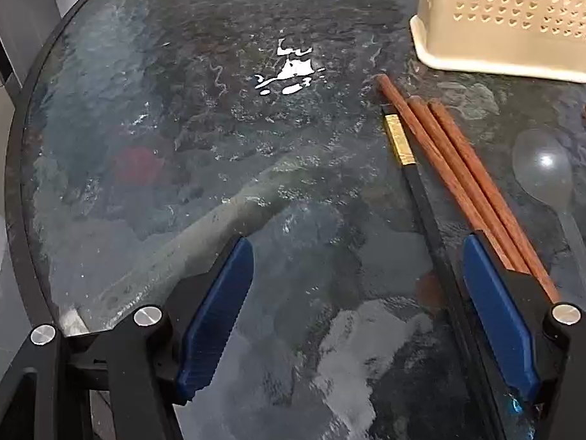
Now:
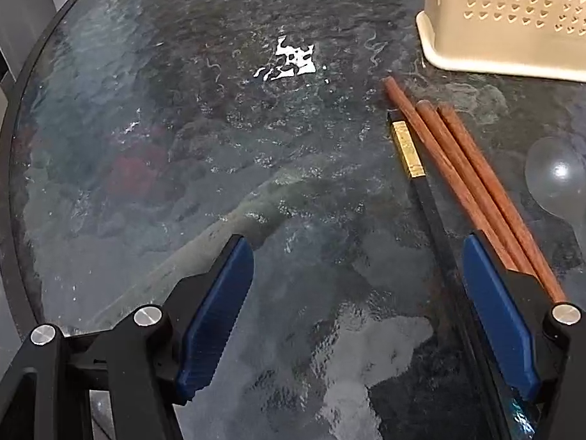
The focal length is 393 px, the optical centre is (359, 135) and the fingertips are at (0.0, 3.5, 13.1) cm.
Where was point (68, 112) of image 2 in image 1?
[78, 107]
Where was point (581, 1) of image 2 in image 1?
[566, 3]
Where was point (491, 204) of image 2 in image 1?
[477, 191]
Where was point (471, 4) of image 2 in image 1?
[460, 6]
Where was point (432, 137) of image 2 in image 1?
[423, 130]
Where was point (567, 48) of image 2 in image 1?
[553, 49]
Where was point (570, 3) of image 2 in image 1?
[555, 5]
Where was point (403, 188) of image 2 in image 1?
[395, 176]
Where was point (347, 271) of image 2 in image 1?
[342, 251]
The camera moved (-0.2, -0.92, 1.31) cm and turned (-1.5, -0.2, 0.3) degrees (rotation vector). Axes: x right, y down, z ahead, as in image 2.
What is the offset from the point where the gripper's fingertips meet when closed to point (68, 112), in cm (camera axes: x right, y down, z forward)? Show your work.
In image 1: (78, 107)
Lens distortion: too large to triangulate
Depth by eye: about 19.0 cm
Right of the camera: about -17.7 cm
Down from the camera: about -1.4 cm
From the fingertips = (right, down, depth) - fingertips = (-17.7, -1.4, 19.0) - (0.0, 3.5, 13.1) = (-17.7, -4.9, 5.9) cm
If I closed now, would that point be between the fingertips? no
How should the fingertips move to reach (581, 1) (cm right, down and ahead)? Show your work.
In image 1: (566, 3)
Lens distortion: too large to triangulate
Depth by eye: about 19.1 cm
Right of the camera: about 12.8 cm
Down from the camera: about -7.7 cm
From the fingertips = (right, down, depth) - fingertips = (12.8, -7.7, 19.1) - (0.0, 3.5, 13.1) = (12.8, -11.2, 6.0) cm
If I closed now, would that point be between the fingertips? no
